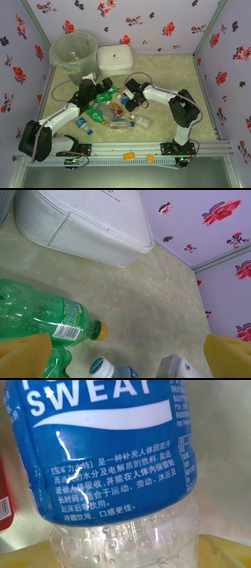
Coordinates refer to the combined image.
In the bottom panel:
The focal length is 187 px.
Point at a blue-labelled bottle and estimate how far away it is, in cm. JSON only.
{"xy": [104, 443], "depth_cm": 5.7}
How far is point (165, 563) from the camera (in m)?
0.081
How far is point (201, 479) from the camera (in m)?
0.108
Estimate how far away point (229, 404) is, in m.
0.097
